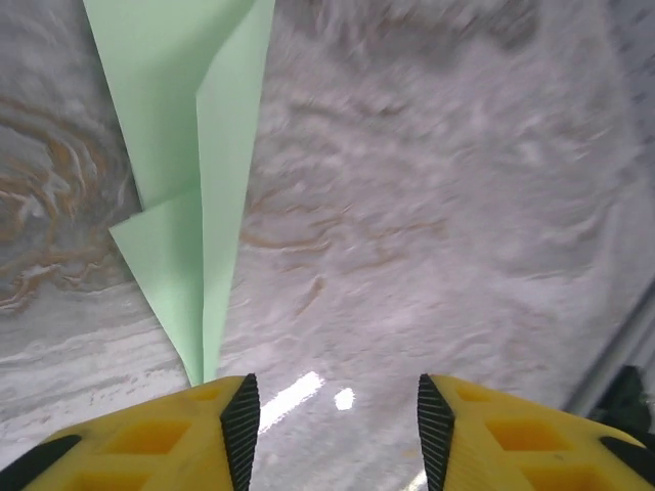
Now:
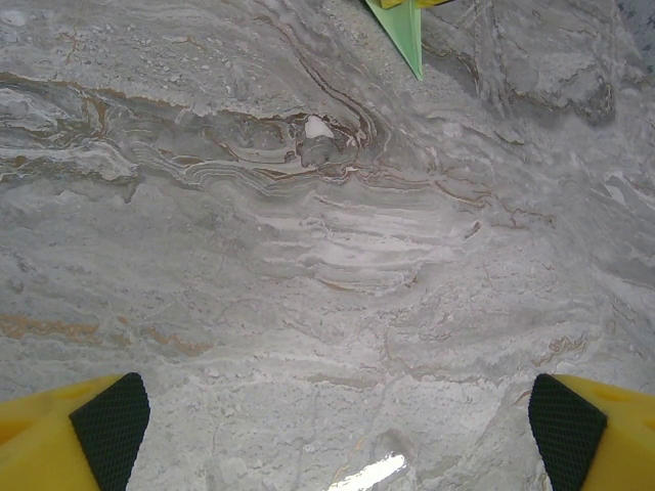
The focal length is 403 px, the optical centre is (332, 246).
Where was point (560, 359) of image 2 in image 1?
hidden
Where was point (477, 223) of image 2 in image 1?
[318, 280]
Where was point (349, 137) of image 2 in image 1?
[25, 201]
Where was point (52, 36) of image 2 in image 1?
out of view
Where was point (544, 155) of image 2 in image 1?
[434, 121]
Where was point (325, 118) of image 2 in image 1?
out of view
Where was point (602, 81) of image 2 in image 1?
out of view
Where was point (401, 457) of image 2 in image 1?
out of view
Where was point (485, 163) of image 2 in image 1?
[334, 164]
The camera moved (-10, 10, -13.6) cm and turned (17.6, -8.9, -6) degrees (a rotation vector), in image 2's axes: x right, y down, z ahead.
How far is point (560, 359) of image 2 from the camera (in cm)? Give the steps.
In image 1: hidden, so can't triangulate
Depth by eye ≈ 32.9 cm
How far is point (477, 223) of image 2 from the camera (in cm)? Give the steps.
In image 1: (318, 280)
Lens distortion: small
Corrected for the turn = (318, 280) rotated by (-17.6, 8.9, 6) degrees = (372, 415)
Shift in y = 415 − 223 = 192 px
Pixels from centre = 415 − 246 = 169 px
Depth = (focal length × move down − pixels from centre × move ahead) ÷ shift = (403 × 10 − 169 × (-13.6)) ÷ 192 = (4030 − (-2298.4)) ÷ 192 = 6328.4 ÷ 192 = 33.0 cm
